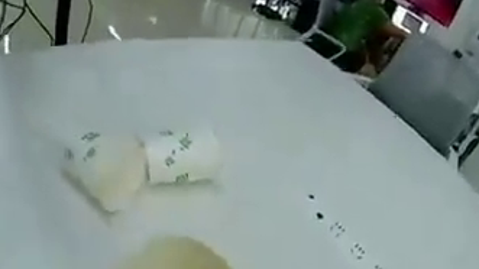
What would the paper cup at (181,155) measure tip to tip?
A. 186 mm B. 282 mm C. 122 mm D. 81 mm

D.

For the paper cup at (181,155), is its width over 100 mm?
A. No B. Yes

A.

